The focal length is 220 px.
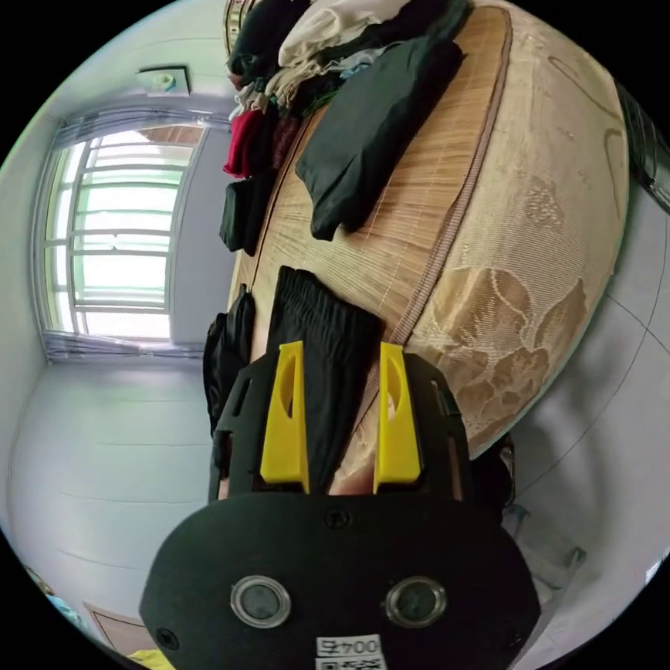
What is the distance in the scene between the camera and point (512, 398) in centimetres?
15.9

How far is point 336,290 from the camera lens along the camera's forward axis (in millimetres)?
305

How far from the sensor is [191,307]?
6.923 ft

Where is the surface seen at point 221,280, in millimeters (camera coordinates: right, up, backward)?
(-1214, 597, -2106)

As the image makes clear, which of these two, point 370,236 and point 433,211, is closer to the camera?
point 433,211

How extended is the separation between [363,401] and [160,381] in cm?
272.3

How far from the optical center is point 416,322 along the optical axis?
0.614ft

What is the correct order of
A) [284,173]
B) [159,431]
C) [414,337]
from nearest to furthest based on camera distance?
[414,337]
[284,173]
[159,431]

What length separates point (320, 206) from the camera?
0.289m

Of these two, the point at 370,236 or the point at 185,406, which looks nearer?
the point at 370,236

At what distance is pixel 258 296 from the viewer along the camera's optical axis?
735mm

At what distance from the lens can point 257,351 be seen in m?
0.697

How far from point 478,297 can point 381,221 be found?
0.492 feet

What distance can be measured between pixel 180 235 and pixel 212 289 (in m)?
0.669

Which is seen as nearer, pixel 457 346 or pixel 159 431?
pixel 457 346

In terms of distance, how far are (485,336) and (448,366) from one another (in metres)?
0.040

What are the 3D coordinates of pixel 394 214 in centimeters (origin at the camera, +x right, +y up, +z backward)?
(6.5, 13.4, -21.6)

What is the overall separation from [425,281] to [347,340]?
110 millimetres

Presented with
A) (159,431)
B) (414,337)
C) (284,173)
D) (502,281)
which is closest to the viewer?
(502,281)

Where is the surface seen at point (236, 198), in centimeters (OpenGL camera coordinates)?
(-40.7, 56.8, -75.0)

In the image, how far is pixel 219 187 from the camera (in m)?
1.657

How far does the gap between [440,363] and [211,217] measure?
7.781 ft

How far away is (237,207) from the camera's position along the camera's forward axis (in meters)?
0.771
